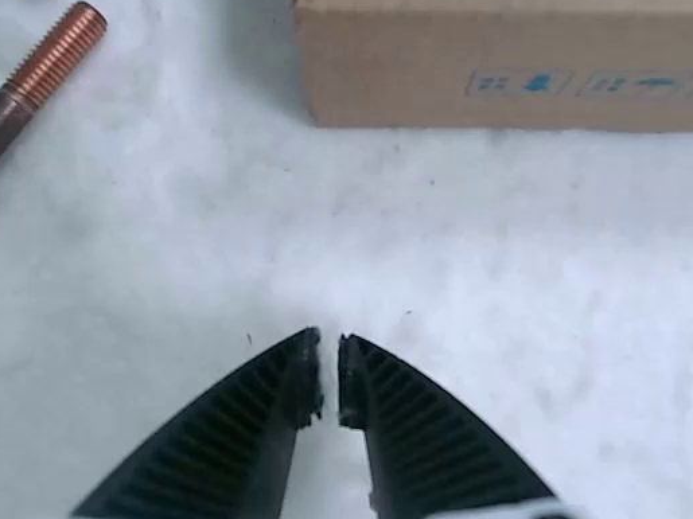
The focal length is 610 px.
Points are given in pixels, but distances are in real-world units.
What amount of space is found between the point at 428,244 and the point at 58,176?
101 mm

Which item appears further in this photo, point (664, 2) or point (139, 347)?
point (139, 347)

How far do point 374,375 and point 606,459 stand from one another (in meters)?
0.080

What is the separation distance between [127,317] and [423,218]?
83mm

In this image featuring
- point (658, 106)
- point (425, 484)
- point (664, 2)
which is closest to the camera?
point (425, 484)

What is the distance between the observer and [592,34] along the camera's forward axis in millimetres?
119

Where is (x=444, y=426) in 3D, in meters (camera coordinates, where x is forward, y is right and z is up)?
(0.103, 0.017, -0.029)

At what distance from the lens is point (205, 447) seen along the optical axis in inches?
3.89

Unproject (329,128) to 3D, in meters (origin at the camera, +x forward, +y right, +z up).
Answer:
(0.169, -0.005, 0.037)

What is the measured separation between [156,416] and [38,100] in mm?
86

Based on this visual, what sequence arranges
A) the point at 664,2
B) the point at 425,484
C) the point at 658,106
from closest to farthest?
the point at 425,484
the point at 664,2
the point at 658,106

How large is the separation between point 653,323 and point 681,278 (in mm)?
15

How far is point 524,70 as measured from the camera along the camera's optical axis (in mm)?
134

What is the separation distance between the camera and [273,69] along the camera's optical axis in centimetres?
17.1

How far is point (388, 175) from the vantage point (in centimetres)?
16.8

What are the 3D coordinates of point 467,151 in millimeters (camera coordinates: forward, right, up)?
(169, 34, 30)

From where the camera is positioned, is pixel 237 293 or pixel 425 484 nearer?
pixel 425 484

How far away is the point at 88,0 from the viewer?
0.169 m

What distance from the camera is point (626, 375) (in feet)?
0.536

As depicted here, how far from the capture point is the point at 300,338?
13.1 centimetres

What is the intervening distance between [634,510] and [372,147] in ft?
0.393

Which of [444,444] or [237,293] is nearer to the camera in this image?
[444,444]

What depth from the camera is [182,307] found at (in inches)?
6.34
